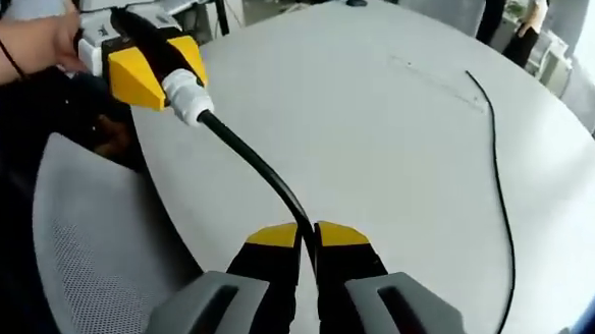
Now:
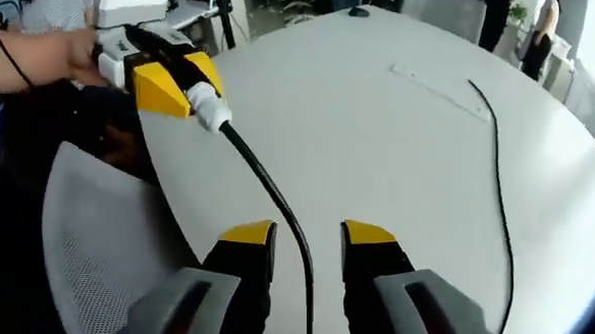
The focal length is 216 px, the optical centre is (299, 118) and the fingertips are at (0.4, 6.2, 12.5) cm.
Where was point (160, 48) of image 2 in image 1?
[143, 32]
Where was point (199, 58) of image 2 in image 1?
[183, 42]
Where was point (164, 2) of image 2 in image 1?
out of view
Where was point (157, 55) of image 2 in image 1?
[138, 40]
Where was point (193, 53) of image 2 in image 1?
[178, 37]
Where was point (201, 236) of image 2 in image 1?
[192, 230]
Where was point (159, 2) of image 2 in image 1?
out of view
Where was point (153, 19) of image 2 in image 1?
[141, 2]
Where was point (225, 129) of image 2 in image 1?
[206, 120]
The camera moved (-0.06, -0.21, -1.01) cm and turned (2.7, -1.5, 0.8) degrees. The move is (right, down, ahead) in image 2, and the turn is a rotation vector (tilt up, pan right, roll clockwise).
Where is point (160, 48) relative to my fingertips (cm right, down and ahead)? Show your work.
In image 1: (143, 32)
Lens distortion: too large to triangulate
Estimated depth ≈ 13.9 cm
Right of the camera ≈ -11.1 cm
Down from the camera ≈ -5.6 cm
From the fingertips = (right, down, depth) − fingertips = (-11.1, -5.6, 13.9) − (0.4, 6.2, 12.5) = (-11.5, -11.8, 1.4) cm
Would closing now pinch that exact spot? no
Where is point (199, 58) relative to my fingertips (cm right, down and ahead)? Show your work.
In image 1: (183, 42)
Lens distortion: too large to triangulate
Estimated depth ≈ 14.0 cm
Right of the camera ≈ -7.3 cm
Down from the camera ≈ -4.4 cm
From the fingertips = (right, down, depth) − fingertips = (-7.3, -4.4, 14.0) − (0.4, 6.2, 12.5) = (-7.7, -10.6, 1.5) cm
Would closing now pinch that exact spot? no
